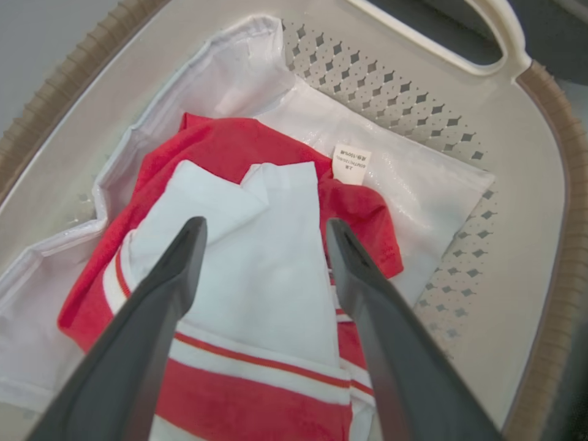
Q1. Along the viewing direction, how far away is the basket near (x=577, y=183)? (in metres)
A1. 0.152 m

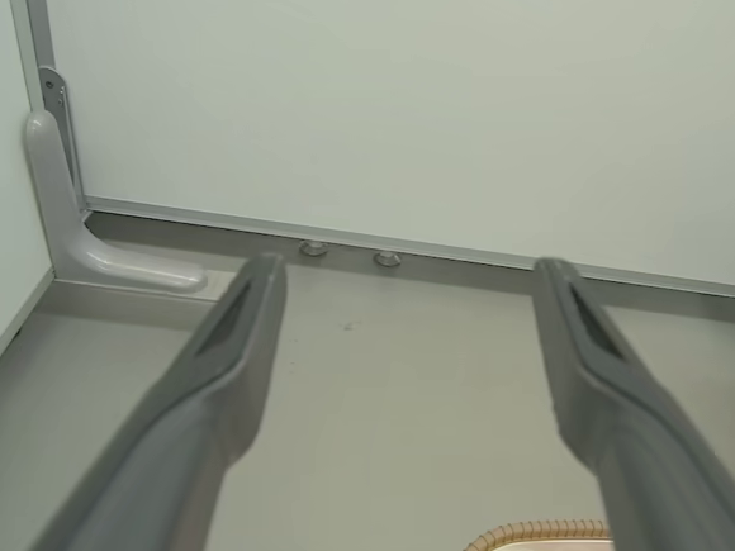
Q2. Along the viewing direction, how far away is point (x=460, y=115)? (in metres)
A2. 0.703 m

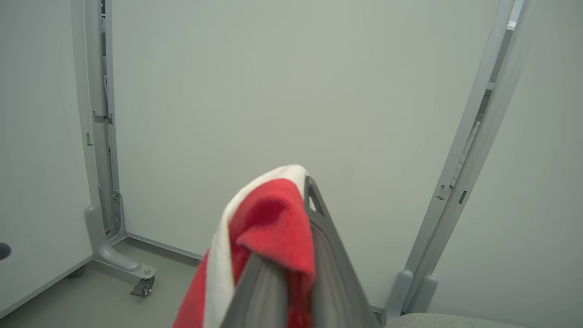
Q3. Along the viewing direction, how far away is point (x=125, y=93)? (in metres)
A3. 0.673 m

